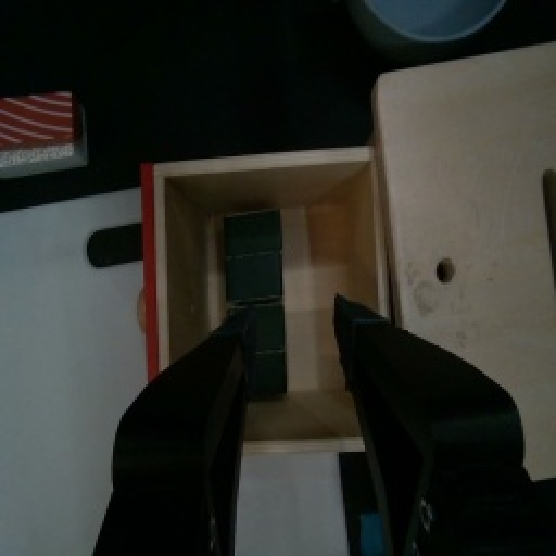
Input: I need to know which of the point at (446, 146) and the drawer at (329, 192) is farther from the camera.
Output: the drawer at (329, 192)
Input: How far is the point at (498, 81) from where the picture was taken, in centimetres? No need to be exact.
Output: around 16 cm
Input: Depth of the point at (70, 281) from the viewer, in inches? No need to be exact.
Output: around 10 in
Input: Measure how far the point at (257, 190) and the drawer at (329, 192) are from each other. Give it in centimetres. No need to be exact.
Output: around 5 cm
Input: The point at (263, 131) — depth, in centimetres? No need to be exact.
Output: around 27 cm
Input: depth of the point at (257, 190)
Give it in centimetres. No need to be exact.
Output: around 21 cm
